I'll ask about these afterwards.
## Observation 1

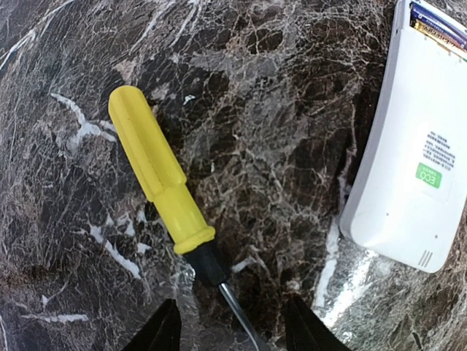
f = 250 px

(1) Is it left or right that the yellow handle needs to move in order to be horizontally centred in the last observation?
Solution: Right.
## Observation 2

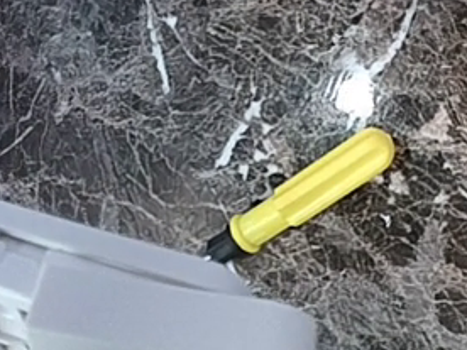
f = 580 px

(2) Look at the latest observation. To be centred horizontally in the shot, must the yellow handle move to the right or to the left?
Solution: Left.
